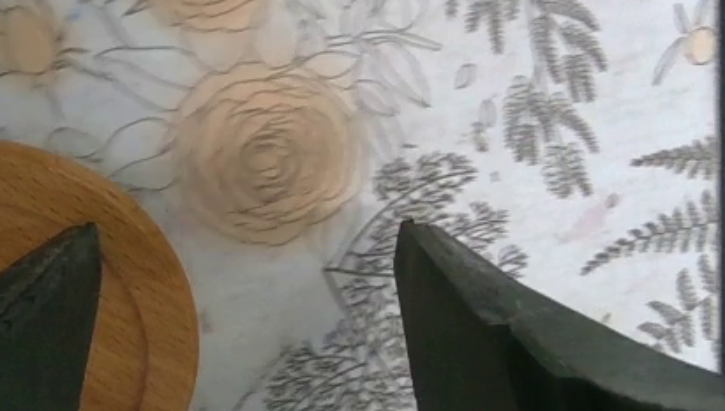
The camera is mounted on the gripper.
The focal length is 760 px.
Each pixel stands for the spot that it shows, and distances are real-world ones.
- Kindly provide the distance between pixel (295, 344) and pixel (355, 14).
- Approximately 7.4 cm.
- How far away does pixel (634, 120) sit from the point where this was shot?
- About 18.3 cm.
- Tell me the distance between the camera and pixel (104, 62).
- Pixel (104, 62) sits about 14.4 cm away.
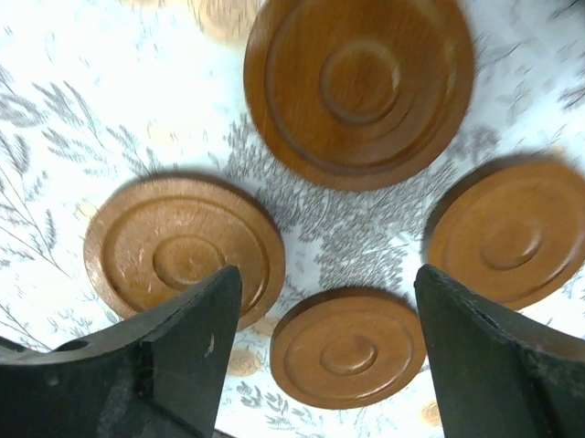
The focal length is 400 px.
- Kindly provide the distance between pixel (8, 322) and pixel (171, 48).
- Approximately 19.9 cm.
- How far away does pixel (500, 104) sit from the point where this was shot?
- About 19.9 cm.
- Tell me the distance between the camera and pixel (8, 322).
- Pixel (8, 322) sits about 25.8 cm away.
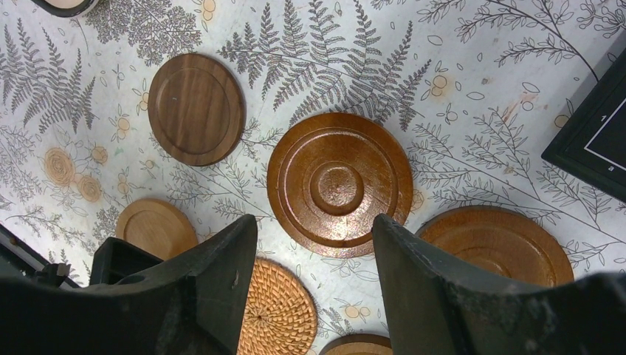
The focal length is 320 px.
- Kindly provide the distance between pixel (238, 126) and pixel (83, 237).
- Approximately 22.6 cm.
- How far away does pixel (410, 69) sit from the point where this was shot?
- About 21.7 cm.
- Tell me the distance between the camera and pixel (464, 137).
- Pixel (464, 137) sits about 21.6 cm away.
